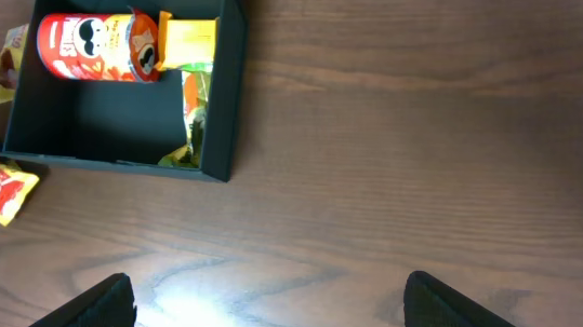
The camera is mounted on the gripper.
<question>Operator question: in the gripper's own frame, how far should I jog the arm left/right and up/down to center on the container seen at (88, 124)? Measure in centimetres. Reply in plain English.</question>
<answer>The alignment correction needed for the container seen at (88, 124) in the gripper frame is 20.2 cm to the left and 4.5 cm down.</answer>
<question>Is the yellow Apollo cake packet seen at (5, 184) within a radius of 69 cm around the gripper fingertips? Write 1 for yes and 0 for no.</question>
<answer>1</answer>
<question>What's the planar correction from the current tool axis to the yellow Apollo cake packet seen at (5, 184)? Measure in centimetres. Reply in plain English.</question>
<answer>It's 27.8 cm to the left and 9.6 cm down in the gripper's frame.</answer>
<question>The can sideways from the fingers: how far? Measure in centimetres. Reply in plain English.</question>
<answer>My estimate is 16.1 cm to the left.</answer>
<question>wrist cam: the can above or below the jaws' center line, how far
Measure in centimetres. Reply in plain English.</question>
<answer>Offset is 4.1 cm up.</answer>
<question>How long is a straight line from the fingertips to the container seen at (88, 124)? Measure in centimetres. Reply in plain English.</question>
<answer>Around 37.2 cm to the container seen at (88, 124).</answer>
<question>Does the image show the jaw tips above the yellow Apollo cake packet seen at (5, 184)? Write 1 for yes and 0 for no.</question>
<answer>0.</answer>
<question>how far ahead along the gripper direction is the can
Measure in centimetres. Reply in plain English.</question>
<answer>27.7 cm forward.</answer>
